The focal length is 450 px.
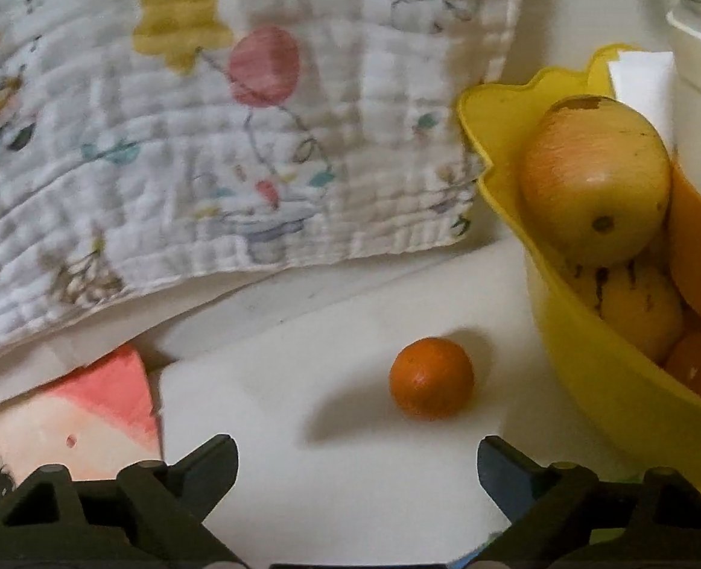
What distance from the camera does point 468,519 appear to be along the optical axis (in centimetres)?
15.1

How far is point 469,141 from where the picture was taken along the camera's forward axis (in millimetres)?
171

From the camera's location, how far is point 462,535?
148 mm

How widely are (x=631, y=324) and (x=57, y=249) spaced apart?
0.21 m

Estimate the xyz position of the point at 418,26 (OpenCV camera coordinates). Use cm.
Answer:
(2.2, -8.6, 13.1)

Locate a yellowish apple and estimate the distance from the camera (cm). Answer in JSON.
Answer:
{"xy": [594, 182], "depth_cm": 12.2}

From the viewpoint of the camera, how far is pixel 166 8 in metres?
0.11

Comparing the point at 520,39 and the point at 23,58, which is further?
the point at 520,39

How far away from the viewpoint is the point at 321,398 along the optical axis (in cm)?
20.3

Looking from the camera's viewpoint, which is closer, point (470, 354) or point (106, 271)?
point (106, 271)

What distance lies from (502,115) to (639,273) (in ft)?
0.25

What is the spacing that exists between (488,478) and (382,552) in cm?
6.6

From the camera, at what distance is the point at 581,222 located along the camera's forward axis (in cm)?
12.8

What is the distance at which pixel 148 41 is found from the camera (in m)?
0.11

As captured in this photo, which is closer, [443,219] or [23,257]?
[23,257]

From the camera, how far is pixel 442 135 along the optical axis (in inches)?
6.49

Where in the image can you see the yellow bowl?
(624,402)

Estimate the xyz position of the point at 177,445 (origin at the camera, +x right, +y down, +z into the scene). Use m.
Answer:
(-0.086, 0.078, 0.202)
